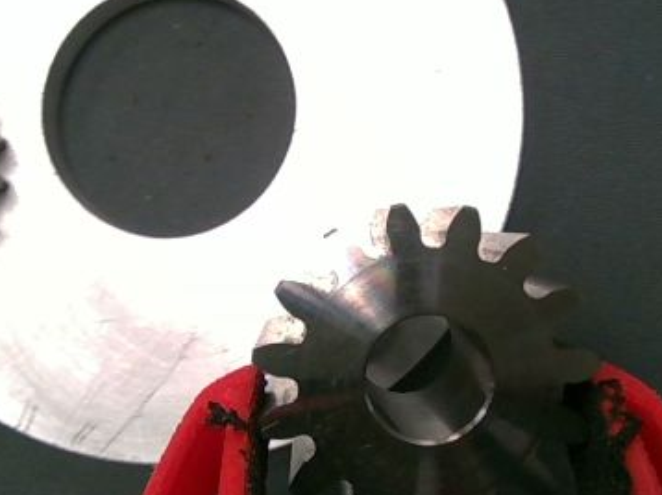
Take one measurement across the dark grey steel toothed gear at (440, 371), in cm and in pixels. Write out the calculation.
Real size ≈ 3.9 cm
Endpoints: (293, 477), (559, 286)
Size in pixels = √((559 − 293)² + (477 − 286)²) = 327 px
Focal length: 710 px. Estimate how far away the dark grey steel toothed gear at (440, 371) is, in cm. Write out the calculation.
Distance = focal length × real size / size in pixels = 710 × 3.9 / 327 = 8.5 cm
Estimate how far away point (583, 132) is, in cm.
14.8
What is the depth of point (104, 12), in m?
0.147
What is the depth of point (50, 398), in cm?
13.9
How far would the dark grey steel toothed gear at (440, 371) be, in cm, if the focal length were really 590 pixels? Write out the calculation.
Distance = focal length × real size / size in pixels = 590 × 3.9 / 327 = 7.0 cm
